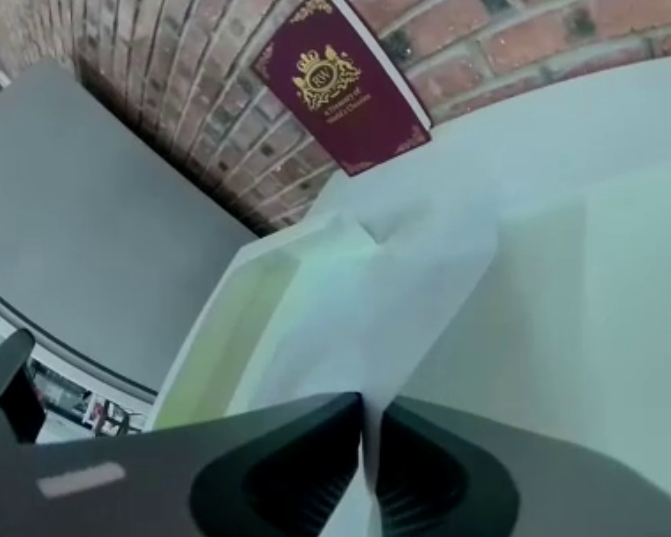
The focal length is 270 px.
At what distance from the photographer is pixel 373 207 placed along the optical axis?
304mm

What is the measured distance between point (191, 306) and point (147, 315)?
106 millimetres

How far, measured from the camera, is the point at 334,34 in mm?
229

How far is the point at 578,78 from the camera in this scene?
0.17 m

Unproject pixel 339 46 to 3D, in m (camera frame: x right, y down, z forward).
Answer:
(0.000, -0.241, 0.240)

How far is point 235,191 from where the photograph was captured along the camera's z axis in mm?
723

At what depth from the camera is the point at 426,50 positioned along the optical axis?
0.785 ft

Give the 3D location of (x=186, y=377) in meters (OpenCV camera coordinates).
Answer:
(-0.174, 0.125, 0.280)

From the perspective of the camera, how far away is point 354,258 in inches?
10.63

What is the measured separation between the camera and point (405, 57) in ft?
0.85

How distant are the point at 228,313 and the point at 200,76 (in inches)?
17.00

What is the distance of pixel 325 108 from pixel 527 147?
247 mm

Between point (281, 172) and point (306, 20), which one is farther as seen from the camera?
point (281, 172)

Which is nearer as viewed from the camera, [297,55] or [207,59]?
[297,55]

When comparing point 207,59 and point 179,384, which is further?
point 207,59

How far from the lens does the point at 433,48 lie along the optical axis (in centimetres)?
23.4

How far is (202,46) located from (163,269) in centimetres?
47.6
